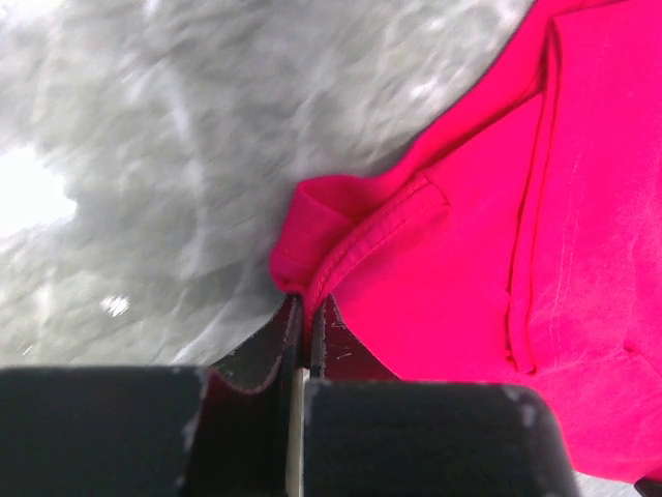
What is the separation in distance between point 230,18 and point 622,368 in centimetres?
28.8

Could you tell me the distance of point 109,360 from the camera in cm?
13.6

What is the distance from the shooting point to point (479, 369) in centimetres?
20.7

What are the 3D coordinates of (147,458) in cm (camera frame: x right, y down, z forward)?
(-1.3, 1.5, 3.0)

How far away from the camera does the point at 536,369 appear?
0.217m

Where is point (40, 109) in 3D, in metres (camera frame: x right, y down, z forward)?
(-0.069, -0.034, 0.095)

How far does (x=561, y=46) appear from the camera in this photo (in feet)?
0.446

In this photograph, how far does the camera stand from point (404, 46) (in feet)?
0.396

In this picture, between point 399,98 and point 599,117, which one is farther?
point 599,117

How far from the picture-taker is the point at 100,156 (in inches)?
4.14

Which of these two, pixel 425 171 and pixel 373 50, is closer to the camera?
pixel 373 50

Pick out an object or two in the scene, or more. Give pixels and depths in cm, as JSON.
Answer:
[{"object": "red t-shirt", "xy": [465, 259], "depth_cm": 16.7}]

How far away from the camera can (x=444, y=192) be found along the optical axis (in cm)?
14.5

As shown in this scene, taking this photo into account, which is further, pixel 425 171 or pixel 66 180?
pixel 425 171

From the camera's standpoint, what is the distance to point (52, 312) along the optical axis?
121mm

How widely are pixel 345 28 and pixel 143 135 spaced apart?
0.063 metres

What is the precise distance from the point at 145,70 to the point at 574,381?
26.9 cm

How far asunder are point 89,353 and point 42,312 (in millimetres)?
21
